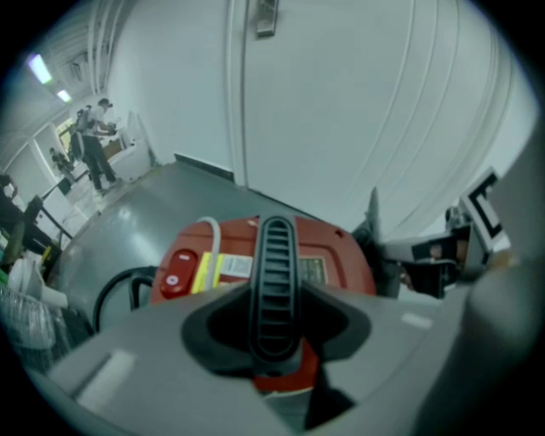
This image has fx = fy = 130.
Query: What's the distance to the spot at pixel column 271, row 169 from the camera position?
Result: Approximately 65.5 cm.
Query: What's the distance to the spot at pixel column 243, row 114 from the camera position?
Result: Approximately 50.7 cm.
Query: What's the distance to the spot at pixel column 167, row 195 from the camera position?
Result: Approximately 77.4 cm.
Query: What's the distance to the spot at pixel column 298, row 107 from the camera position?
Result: Approximately 39.4 cm.
